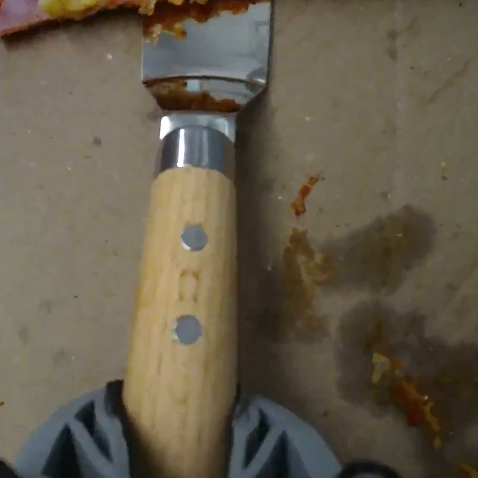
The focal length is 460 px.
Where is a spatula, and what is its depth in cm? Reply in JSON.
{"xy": [202, 53], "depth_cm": 15.5}
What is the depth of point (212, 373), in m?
0.101
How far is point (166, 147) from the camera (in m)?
0.125
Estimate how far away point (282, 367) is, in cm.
13.4
